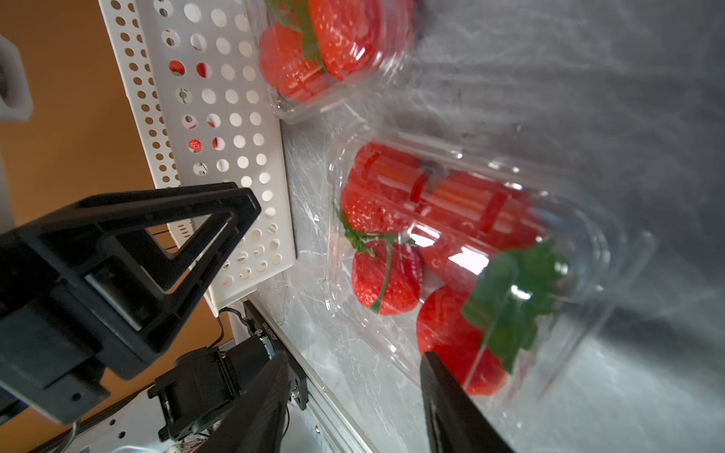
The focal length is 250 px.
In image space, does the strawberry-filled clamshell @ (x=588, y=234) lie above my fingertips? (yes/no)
Yes.
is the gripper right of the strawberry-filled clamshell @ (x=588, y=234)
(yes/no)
no
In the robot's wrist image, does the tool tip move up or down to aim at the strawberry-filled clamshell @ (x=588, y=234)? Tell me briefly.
Up from the camera's view.
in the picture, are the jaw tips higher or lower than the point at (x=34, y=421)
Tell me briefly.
In the picture, the jaw tips appear higher than the point at (x=34, y=421).
